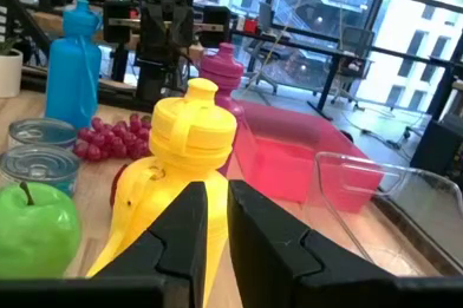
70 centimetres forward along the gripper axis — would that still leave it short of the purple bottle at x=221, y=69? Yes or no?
no
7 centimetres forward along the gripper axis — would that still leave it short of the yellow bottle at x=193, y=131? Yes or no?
yes
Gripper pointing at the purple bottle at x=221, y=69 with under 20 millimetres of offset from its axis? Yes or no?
no
